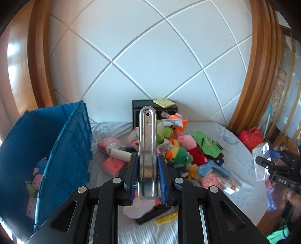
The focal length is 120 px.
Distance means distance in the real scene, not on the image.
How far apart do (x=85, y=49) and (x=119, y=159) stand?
67.0 centimetres

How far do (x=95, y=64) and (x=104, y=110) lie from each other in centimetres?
33.2

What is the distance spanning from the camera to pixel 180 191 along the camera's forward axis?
0.07 metres

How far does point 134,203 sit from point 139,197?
31.2 centimetres

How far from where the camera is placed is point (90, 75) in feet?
2.02

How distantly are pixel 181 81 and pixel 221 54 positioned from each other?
1.292 feet

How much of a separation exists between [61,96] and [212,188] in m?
0.94

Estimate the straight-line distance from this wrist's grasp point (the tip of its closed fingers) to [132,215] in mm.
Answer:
346

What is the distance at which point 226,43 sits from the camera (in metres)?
0.53

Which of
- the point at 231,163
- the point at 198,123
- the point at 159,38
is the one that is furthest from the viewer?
the point at 198,123

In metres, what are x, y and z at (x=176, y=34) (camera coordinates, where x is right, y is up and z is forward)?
(0.169, 0.569, 0.513)

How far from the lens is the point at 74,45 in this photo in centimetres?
46.3

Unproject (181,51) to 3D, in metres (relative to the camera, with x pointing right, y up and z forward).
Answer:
(0.204, 0.479, 0.589)

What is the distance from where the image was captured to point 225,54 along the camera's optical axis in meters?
0.59

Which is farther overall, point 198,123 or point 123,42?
point 198,123

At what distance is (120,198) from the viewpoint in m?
0.07

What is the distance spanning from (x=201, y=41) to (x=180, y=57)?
201 mm

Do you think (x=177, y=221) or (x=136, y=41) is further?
(x=136, y=41)

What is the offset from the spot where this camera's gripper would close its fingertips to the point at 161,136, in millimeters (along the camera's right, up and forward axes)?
(64, -5, 440)

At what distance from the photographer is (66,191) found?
211 millimetres

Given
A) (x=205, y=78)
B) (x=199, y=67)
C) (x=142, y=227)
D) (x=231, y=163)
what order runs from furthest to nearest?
(x=205, y=78), (x=199, y=67), (x=231, y=163), (x=142, y=227)

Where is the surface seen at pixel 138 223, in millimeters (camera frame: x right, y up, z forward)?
(-36, -351, 320)

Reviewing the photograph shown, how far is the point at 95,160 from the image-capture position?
0.56m

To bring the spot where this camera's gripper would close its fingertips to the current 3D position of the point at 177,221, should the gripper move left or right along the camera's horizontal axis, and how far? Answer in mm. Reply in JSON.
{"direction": "right", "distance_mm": 119}

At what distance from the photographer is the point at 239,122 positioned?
87.5 centimetres

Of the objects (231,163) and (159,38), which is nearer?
(159,38)

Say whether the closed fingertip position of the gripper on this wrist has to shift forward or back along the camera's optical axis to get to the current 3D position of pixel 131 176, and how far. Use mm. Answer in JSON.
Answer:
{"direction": "back", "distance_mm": 45}
